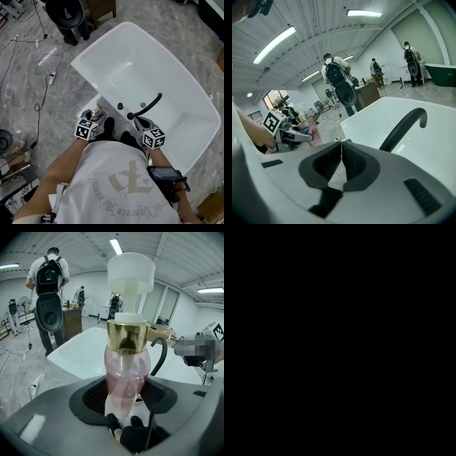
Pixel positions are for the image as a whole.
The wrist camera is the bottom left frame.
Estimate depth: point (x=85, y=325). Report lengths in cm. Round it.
260 cm.

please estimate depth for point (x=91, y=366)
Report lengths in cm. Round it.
42 cm.

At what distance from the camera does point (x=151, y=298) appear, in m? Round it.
2.52 m.

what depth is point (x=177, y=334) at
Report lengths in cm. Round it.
254 cm.

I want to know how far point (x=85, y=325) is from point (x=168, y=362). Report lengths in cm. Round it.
281 cm.

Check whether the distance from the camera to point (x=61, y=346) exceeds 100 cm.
No.

